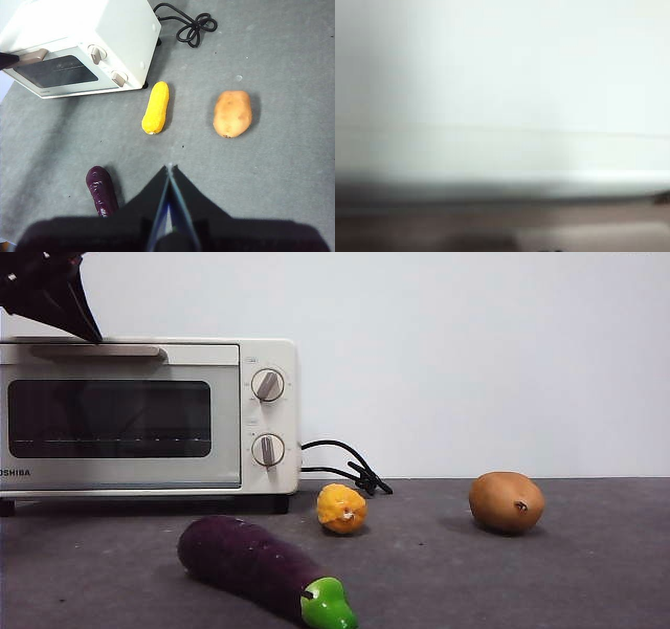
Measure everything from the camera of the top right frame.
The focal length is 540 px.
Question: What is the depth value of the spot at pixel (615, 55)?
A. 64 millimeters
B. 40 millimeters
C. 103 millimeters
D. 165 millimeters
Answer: D

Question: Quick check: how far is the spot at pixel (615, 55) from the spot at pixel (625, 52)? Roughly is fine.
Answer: 4 millimeters

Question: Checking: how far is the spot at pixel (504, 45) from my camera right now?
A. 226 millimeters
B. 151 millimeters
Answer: B

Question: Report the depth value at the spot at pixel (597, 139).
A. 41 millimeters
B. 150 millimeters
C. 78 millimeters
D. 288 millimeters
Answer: B

